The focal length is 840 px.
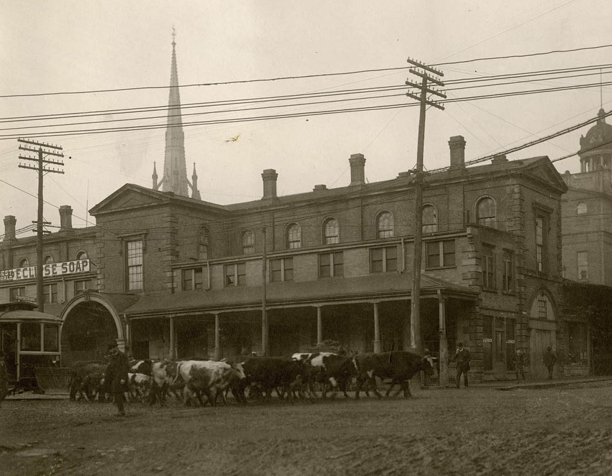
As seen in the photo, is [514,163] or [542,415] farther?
[514,163]

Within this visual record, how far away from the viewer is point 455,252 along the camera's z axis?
36.3 metres

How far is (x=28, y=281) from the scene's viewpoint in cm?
5612

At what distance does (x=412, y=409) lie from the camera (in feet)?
61.0

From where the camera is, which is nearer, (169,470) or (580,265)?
(169,470)

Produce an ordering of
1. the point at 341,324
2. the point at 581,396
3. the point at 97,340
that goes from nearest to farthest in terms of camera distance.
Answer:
the point at 581,396 → the point at 341,324 → the point at 97,340

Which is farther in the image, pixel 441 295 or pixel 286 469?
pixel 441 295

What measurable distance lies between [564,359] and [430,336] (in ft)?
33.8

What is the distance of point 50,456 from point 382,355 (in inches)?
460

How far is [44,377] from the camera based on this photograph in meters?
28.4

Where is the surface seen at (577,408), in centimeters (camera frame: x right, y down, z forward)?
(580, 365, 1799)

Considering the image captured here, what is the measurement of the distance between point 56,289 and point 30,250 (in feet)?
34.9

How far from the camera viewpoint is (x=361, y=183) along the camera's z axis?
1879 inches

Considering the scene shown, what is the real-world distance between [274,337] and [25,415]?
2182 cm

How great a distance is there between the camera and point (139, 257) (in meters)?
48.4

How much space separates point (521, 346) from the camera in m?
39.7

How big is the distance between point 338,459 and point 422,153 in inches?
760

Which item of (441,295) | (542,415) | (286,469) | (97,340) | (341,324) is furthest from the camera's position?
(97,340)

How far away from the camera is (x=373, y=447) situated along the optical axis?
12629 mm

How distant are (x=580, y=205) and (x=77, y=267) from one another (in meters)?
36.6

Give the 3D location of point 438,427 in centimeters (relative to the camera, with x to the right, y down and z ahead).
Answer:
(231, 331, 1468)

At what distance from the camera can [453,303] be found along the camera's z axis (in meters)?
36.0

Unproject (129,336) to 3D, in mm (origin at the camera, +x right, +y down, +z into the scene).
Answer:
(-9136, 5076, 43521)
